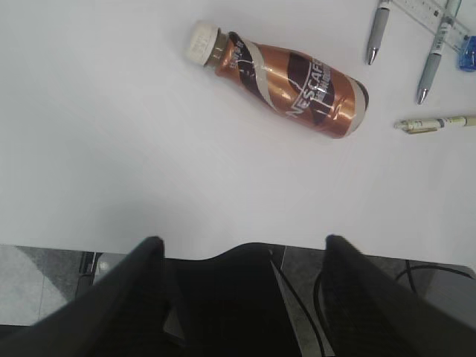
The longest side of the bottle at pixel column 300, row 87 is approximately 16.2 centimeters.
From the image, the width of the white cap is estimated at 1.8 centimeters.
The distance from the camera to the bottle at pixel column 300, row 87 is 30.2 centimeters.
From the lens, the white cap is about 28.6 centimeters away.
Edge to edge, the bottle at pixel column 300, row 87 spans 4.8 centimeters.
